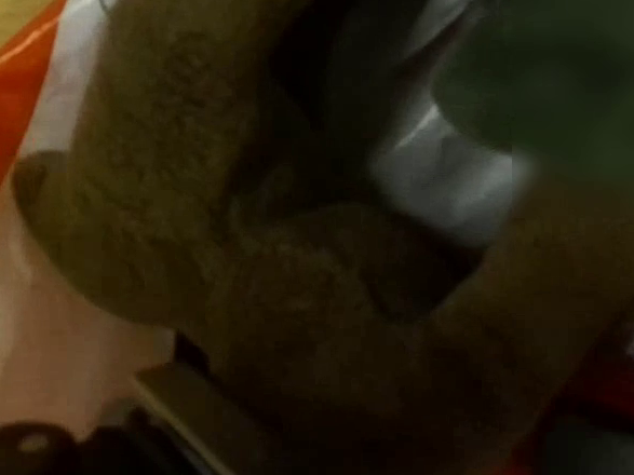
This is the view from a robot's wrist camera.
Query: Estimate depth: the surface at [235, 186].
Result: I'd estimate 12.6 centimetres.
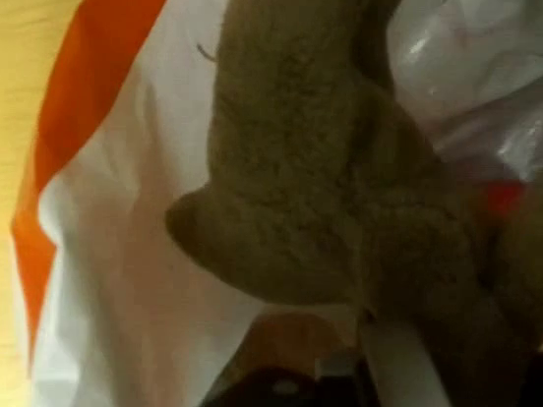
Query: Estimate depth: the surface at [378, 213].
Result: I'd estimate 13.5 centimetres.
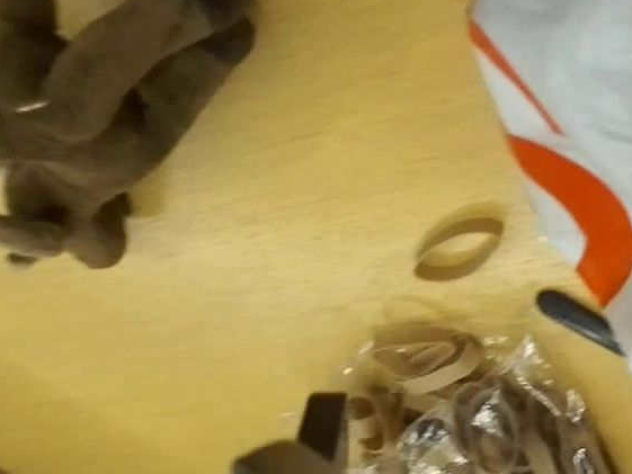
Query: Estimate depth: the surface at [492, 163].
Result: I'd estimate 40.2 centimetres.
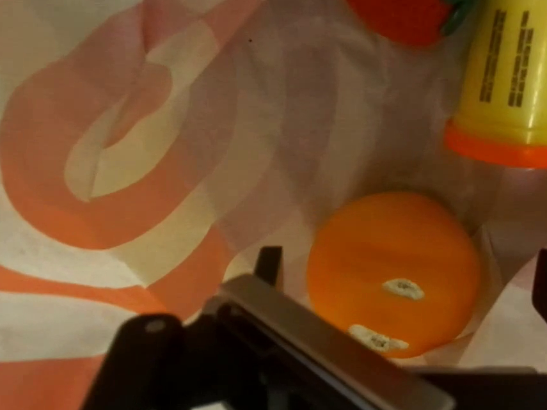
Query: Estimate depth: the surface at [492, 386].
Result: I'd estimate 8.8 centimetres.
